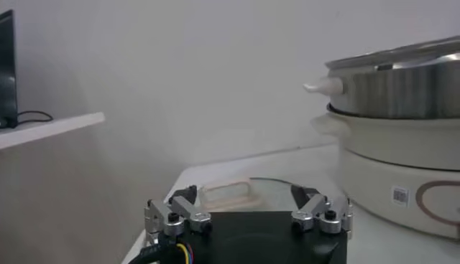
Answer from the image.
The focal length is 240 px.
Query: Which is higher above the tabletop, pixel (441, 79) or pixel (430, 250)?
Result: Pixel (441, 79)
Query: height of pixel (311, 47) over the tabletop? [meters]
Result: 0.260 m
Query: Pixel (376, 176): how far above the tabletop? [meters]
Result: 0.068 m
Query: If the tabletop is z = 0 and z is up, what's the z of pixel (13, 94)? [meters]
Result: 0.277 m
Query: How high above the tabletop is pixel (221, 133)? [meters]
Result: 0.079 m
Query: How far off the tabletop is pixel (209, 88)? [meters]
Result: 0.206 m
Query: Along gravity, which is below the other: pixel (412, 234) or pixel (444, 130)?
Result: Pixel (412, 234)
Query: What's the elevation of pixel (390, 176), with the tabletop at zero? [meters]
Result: 0.074 m
